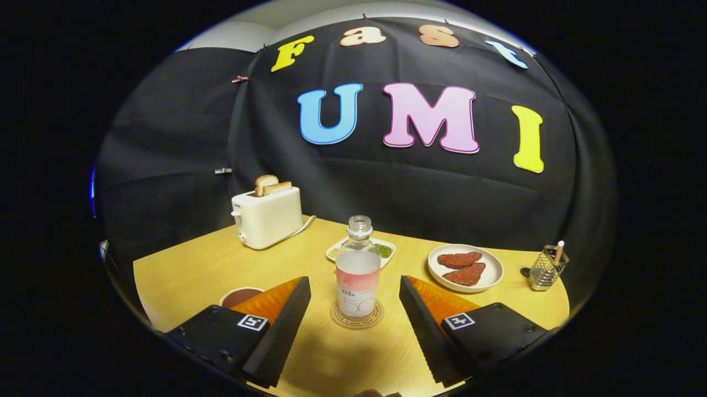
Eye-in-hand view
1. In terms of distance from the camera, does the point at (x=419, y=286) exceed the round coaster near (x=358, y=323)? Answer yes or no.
no
